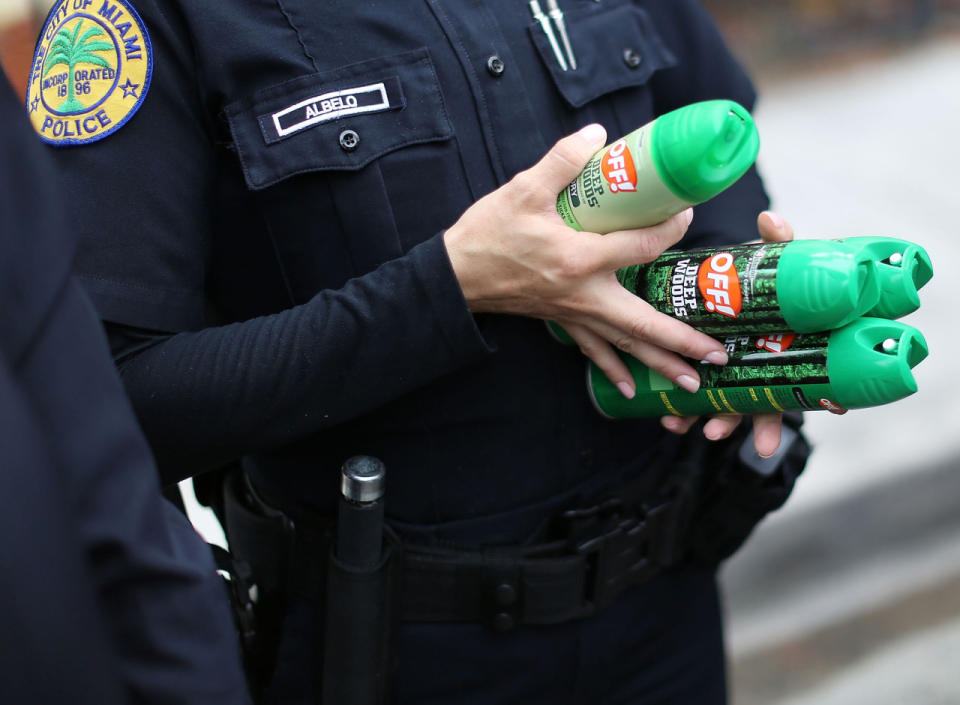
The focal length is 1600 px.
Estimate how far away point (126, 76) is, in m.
0.966
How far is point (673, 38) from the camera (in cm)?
120.3
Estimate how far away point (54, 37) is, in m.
0.999
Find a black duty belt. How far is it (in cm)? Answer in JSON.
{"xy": [486, 574], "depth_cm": 106.9}
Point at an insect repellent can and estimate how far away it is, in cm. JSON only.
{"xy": [782, 375], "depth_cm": 97.6}
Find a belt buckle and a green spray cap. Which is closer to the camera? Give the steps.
Belt buckle: at (611, 549), depth ≈ 110.3 cm
Green spray cap: at (703, 148), depth ≈ 90.5 cm
Depths: 90.5 < 110.3
Answer: green spray cap
